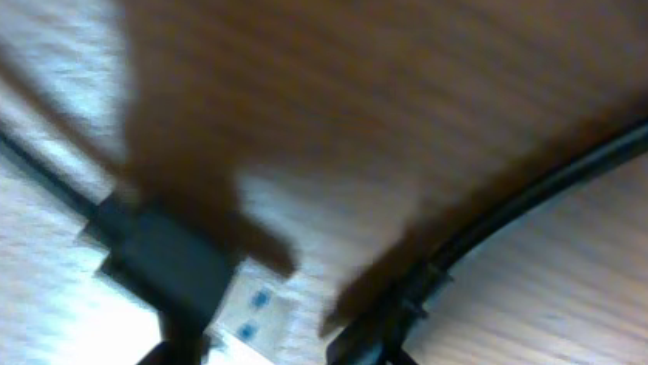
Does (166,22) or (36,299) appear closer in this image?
(166,22)

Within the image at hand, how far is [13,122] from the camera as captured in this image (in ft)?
0.22

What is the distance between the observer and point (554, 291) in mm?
93

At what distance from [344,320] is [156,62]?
0.183 feet

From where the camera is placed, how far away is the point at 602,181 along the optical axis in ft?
0.27

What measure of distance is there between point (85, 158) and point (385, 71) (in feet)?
0.15

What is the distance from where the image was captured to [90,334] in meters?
0.09

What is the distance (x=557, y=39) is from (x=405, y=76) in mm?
20

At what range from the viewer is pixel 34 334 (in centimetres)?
8.9

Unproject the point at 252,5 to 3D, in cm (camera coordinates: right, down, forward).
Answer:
(-0.9, -2.2, 6.4)

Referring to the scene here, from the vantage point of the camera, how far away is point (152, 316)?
86 millimetres

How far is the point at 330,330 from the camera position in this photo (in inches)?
3.68

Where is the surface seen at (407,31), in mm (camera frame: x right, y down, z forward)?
(11, -20, 67)

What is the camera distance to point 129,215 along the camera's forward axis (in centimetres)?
7.5

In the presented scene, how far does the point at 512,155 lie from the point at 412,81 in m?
0.02

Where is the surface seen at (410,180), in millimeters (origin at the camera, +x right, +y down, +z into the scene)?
(13, 0, 79)

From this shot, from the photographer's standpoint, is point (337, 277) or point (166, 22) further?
point (337, 277)

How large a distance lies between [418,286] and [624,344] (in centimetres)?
4.7

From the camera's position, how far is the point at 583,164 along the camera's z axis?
79mm
